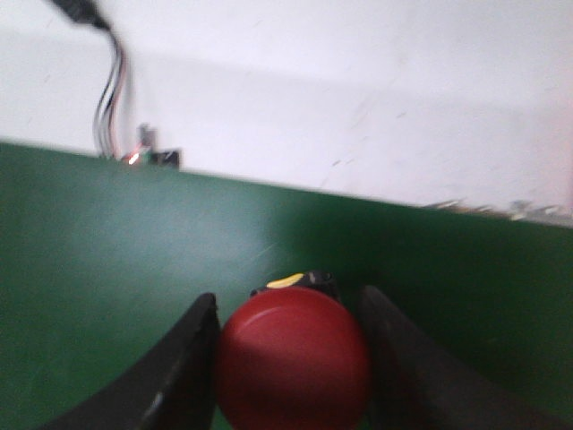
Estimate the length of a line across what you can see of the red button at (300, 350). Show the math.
Real size ≈ 3.2 cm
Opposite edges: (218, 350), (367, 350)
Size in pixels = 367 - 218 = 149 px
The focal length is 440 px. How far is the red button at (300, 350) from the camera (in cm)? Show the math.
Depth = focal length * real size / size in pixels = 440 * 3.2 / 149 = 9.4 cm
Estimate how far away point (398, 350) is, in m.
0.082
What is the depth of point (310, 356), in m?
0.094
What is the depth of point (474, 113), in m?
0.220
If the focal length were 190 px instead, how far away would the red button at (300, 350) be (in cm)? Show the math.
Depth = focal length * real size / size in pixels = 190 * 3.2 / 149 = 4.1 cm
